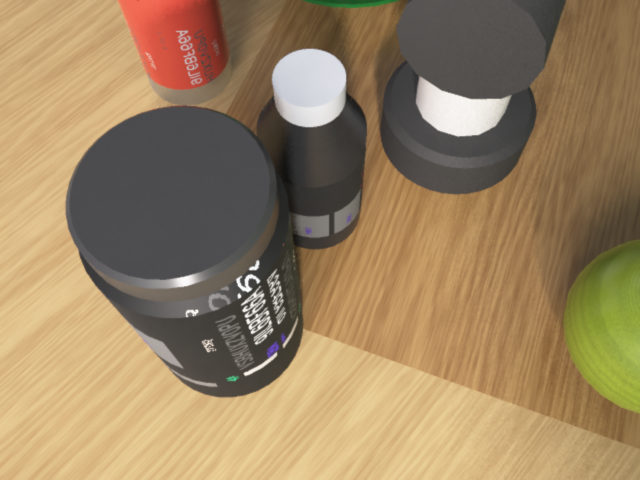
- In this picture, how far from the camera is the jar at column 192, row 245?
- 19.6 centimetres.
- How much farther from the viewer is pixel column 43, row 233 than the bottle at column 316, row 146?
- 8.5 centimetres.
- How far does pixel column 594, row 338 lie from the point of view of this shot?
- 27.4 centimetres.
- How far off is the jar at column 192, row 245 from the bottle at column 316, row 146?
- 9.6 centimetres.
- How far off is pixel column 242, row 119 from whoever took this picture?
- 39.0 centimetres.
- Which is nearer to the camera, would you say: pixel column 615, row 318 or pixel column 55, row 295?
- Pixel column 615, row 318.
